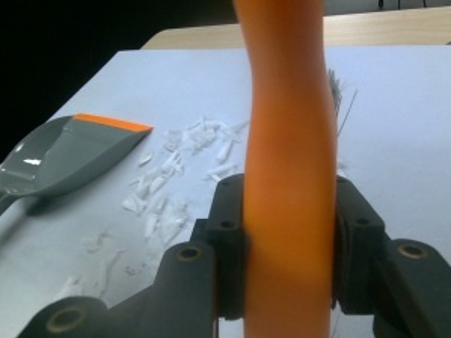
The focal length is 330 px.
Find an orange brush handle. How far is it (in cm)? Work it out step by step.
Pixel: (290, 162)
Opposite edges: (244, 181), (333, 179)
Apparent size = √((333 − 244)² + (181 − 179)²) = 89 px
True size ≈ 2.3 cm
Depth = focal length × true size / apparent size = 330 × 2.3 / 89 = 8.5 cm
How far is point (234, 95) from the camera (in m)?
0.37
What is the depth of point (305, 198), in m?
0.08
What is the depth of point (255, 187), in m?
0.08
